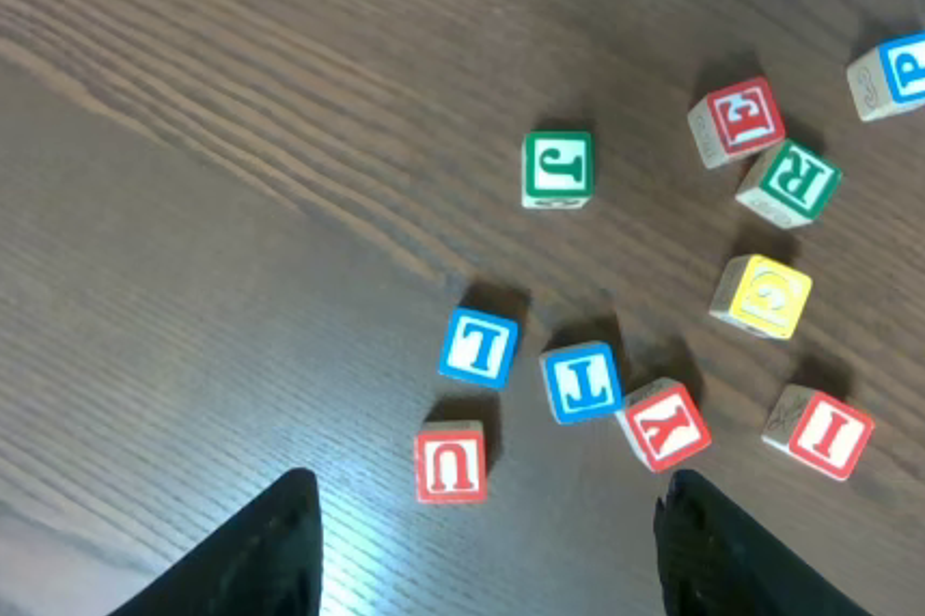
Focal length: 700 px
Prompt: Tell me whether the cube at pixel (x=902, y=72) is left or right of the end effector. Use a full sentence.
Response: The side of the gripper that the cube at pixel (x=902, y=72) is on is the right.

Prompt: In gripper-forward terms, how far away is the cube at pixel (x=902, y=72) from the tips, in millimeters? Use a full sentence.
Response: Along the gripper's pointing direction, the cube at pixel (x=902, y=72) lies ahead of the fingertips by 256 millimeters.

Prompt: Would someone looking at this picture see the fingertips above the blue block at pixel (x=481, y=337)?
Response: No.

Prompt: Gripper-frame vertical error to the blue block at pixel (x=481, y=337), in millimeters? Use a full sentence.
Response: The gripper's vertical error to the blue block at pixel (x=481, y=337), expressed in its own frame, is 93 millimeters down.

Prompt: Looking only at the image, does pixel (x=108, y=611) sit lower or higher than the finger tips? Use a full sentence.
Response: In the image, pixel (x=108, y=611) appears lower than the finger tips.

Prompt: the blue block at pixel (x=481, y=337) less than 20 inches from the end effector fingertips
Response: yes

